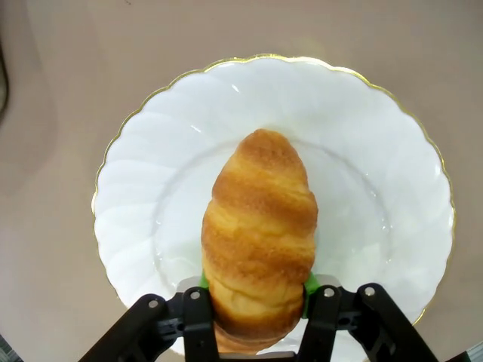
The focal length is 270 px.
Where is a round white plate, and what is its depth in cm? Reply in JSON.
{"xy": [151, 188], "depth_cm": 14.7}
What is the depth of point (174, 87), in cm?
12.4
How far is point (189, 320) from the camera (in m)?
0.090
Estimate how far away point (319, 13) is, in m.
0.115
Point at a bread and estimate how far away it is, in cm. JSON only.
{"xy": [259, 225], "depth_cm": 10.4}
